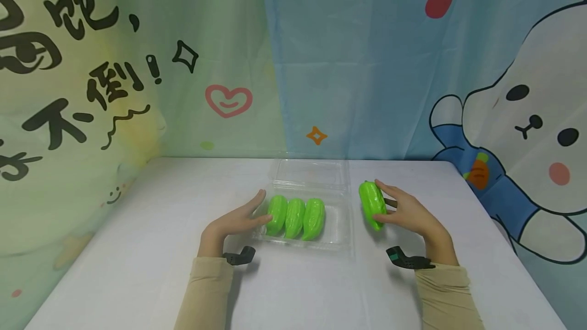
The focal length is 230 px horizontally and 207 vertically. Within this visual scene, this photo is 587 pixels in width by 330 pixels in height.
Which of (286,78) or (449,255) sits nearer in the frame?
(449,255)

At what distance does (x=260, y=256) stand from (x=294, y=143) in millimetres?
376

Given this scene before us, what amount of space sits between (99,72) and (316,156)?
1.971ft

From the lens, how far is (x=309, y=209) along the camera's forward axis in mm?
552

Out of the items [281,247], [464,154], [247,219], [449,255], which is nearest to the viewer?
[449,255]

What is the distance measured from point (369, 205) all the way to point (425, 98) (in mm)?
348

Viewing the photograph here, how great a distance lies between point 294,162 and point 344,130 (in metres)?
0.19

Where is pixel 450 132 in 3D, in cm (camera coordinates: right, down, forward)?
(48.9, -10.9, 67.1)

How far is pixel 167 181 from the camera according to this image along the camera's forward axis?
0.69 m

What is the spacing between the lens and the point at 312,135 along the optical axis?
677mm

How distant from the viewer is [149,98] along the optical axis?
0.59m

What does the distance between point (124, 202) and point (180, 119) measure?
1.003ft

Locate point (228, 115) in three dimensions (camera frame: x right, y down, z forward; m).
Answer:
(-0.165, -0.159, 0.649)

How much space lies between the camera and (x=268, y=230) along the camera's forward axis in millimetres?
529

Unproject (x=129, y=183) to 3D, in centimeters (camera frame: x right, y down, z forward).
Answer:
(-46.5, 6.0, 67.6)

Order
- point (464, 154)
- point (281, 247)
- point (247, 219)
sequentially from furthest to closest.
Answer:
point (464, 154), point (281, 247), point (247, 219)

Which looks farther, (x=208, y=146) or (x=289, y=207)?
(x=208, y=146)

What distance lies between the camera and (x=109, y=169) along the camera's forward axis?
59.9 cm

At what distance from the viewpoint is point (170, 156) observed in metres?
0.77

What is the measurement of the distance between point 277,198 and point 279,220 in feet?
0.22

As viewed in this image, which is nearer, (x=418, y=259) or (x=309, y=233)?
(x=418, y=259)

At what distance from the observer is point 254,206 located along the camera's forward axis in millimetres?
519

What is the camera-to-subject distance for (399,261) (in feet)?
1.33
